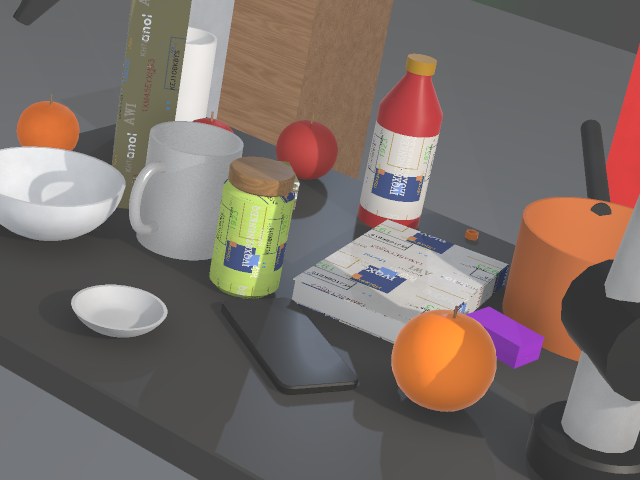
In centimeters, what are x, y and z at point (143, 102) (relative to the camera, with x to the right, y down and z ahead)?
(-16.9, -13.2, 130.0)

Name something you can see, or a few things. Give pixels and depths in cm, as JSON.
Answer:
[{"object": "bowl", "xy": [118, 310], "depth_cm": 114.2}, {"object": "phone", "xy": [288, 346], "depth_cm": 112.8}]

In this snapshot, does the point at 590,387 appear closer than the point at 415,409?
Yes

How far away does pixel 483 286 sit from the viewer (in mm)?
1274

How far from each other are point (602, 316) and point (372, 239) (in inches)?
15.36

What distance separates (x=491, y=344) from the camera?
1.073 metres

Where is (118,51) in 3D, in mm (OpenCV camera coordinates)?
(-679, -636, 4575)

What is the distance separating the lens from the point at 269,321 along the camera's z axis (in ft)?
3.816

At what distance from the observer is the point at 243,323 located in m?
1.151

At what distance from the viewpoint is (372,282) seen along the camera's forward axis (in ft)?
4.057

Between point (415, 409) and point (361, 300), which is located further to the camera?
point (361, 300)

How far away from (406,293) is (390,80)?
3.655 meters

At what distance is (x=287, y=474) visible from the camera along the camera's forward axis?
972 millimetres

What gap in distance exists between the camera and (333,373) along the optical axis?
110.0 cm

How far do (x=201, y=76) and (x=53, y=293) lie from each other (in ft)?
1.439

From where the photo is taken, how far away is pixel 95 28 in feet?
15.651

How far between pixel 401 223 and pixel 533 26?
4.719 m

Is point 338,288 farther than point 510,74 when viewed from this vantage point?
No
